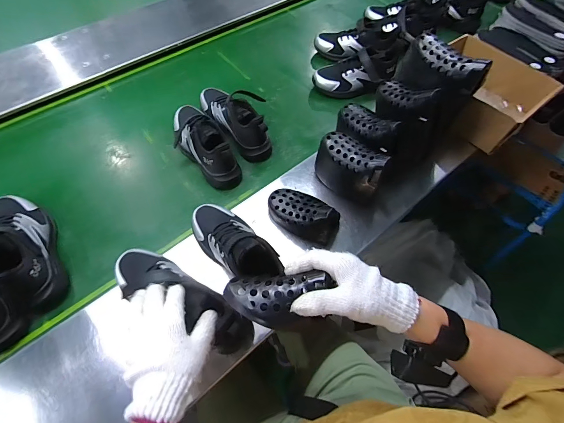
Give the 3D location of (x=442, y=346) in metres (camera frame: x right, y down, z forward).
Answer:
(0.186, 0.157, 0.342)

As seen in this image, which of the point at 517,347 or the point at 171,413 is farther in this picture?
the point at 517,347

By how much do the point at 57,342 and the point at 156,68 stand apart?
74.4 centimetres

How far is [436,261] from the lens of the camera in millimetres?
1035

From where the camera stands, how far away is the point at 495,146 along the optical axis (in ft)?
2.187

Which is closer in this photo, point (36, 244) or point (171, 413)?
point (171, 413)

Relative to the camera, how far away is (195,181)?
0.674 meters

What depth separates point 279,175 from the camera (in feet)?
2.225

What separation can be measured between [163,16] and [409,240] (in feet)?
3.786

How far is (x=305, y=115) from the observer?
786mm

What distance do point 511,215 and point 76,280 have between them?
1.352 m

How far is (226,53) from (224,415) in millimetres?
947

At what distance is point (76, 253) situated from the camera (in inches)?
22.42

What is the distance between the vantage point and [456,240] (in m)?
1.411

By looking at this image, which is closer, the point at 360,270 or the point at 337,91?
the point at 360,270

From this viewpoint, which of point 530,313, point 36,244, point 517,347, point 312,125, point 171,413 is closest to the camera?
point 171,413

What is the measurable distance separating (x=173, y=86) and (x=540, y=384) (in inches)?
38.02

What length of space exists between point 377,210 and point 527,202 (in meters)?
0.762

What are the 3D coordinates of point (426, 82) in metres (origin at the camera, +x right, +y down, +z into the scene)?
(0.294, -0.262, 0.598)

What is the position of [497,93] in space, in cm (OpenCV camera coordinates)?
(60.0, -32.8, 82.0)

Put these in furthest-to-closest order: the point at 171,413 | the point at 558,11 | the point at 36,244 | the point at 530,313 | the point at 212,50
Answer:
the point at 530,313 → the point at 558,11 → the point at 212,50 → the point at 36,244 → the point at 171,413

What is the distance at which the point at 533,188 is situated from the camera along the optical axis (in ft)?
3.202

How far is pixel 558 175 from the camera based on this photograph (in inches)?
41.49
